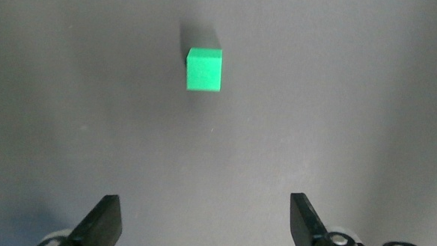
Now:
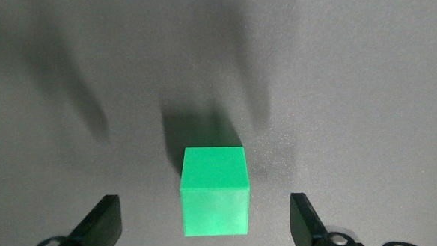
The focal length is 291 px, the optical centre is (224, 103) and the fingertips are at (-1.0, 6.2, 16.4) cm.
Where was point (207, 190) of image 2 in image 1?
[200, 59]
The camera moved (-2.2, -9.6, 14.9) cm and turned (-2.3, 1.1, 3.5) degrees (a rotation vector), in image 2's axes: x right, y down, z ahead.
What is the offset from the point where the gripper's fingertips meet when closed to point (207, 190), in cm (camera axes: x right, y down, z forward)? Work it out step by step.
Match in image 1: (200, 59)
Lens distortion: small
Corrected for the turn = (200, 59) rotated by (2.3, -1.1, -3.5) degrees = (191, 49)
Shift in y = 49 − 190 = -141 px
Pixels from centre = 49 − 103 = -54 px
Depth = (focal length × move down − pixels from centre × move ahead) / shift = (291 × (-9.6) − (-54) × 14.9) / (-141) = (-2793.6 − (-804.6)) / (-141) = -1989 / (-141) = 14.1 cm
Right of the camera = (x − centre x) × depth / focal length = (207 − 224) × 14.1 / 291 = -0.8 cm
Down from the camera = (y − centre y) × depth / focal length = (190 − 103) × 14.1 / 291 = 4.2 cm
Offset = (right, down, depth) − fingertips = (-0.8, 4.2, 14.1) − (-1.0, 6.2, 16.4) = (0.2, -2.0, -2.3) cm
If I closed now, would that point be between the fingertips? no
